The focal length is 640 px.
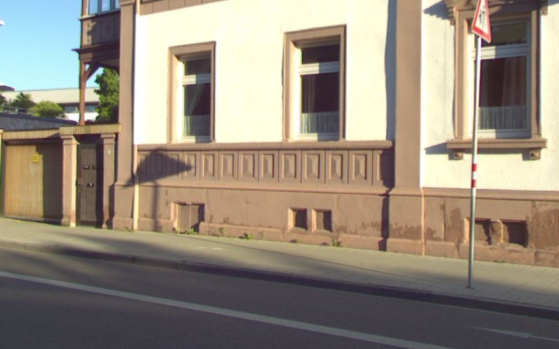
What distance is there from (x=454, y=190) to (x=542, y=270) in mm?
1891

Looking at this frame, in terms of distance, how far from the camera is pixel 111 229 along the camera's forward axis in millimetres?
15325

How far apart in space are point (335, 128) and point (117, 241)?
4.96 metres

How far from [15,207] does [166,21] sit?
763cm

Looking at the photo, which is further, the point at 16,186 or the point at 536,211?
the point at 16,186

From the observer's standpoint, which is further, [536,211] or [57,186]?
[57,186]

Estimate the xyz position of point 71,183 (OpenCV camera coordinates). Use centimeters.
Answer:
(-544, 23, 1630)

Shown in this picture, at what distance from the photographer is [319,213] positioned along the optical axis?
40.6 ft

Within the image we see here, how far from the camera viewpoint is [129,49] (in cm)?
1510

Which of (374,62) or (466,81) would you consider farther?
(374,62)

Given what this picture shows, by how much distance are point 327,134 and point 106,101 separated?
5889 cm

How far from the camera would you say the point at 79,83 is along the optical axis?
1684 cm

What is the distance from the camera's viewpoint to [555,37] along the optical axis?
10.2 m

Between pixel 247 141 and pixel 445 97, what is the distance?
4.20m

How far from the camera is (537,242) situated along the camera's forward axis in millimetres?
10218

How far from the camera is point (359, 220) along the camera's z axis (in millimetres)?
11866

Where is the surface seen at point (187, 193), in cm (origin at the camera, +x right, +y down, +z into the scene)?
(-205, 40, 1406)

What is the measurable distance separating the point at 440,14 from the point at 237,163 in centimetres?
503

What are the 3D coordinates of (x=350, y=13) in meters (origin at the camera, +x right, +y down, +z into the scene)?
(1.34, -2.96, 12.03)

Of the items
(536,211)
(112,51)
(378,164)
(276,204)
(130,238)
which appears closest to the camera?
(536,211)

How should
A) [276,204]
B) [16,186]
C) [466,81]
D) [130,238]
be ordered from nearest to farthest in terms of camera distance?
[466,81] → [276,204] → [130,238] → [16,186]

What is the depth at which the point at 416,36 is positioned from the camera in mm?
11296

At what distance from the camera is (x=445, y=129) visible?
1106cm
